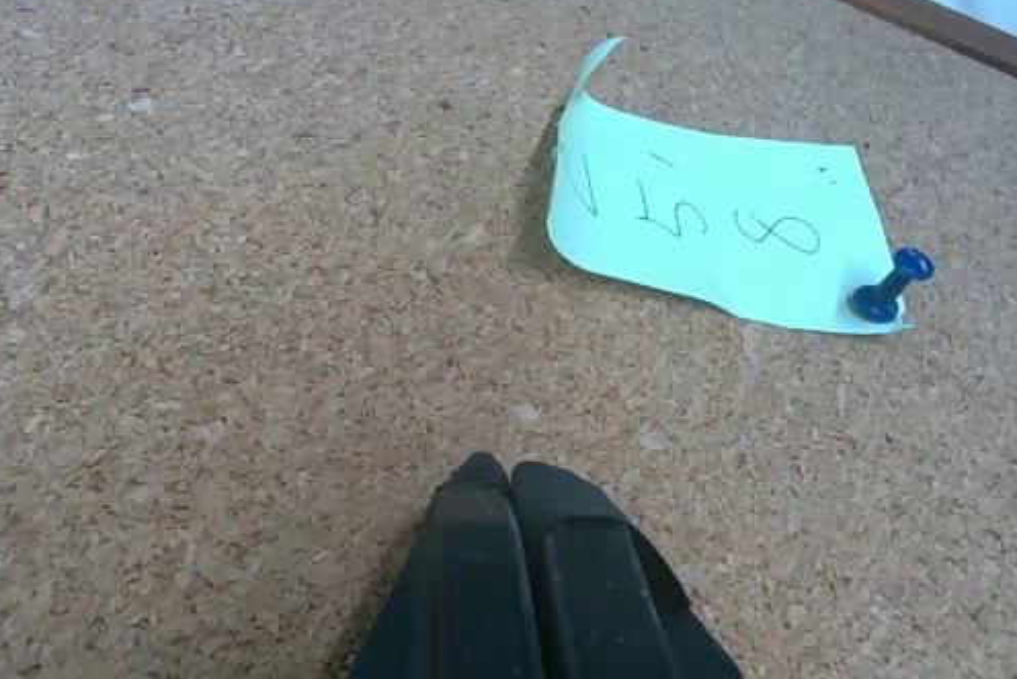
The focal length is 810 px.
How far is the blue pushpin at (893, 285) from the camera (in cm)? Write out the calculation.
Real size ≈ 1.4 cm
Endpoints: (863, 317), (925, 254)
Size in the image = √((925 - 863)² + (317 - 254)²) = 88 px
Distance = focal length · real size / size in the image = 810 · 1.4 / 88 = 12.9 cm
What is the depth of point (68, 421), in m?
0.102
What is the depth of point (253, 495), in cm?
10.2
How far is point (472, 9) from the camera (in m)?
0.178
